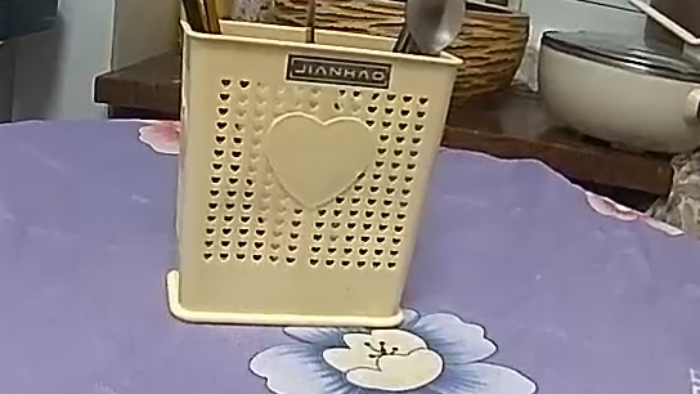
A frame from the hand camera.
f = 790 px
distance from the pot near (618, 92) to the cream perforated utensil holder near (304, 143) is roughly 69.2 cm
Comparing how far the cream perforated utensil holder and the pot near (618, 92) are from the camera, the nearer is the cream perforated utensil holder.
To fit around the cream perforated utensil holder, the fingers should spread 13.4 cm.
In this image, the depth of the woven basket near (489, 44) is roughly 103.1 cm.
